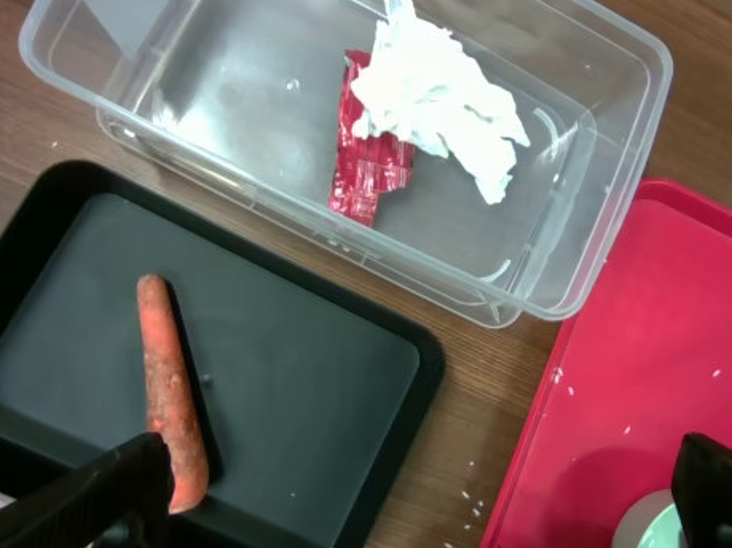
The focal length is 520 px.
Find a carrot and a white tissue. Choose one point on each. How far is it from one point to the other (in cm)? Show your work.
Carrot: at (173, 419), depth ≈ 31.0 cm
White tissue: at (431, 99), depth ≈ 34.7 cm
Gap in the image plane ≈ 25.7 cm
Depth gap = 34.7 - 31.0 = 3.7 cm
Total distance = √(gap in the image plane² + depth gap²) = √(25.7² + 3.7²) = 26.0 cm
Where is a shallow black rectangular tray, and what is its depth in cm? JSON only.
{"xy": [318, 365], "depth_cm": 35.4}
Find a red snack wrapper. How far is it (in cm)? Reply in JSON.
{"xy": [373, 158], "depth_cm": 35.1}
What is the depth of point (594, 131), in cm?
38.5
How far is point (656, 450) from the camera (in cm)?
39.0
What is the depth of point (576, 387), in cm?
38.3
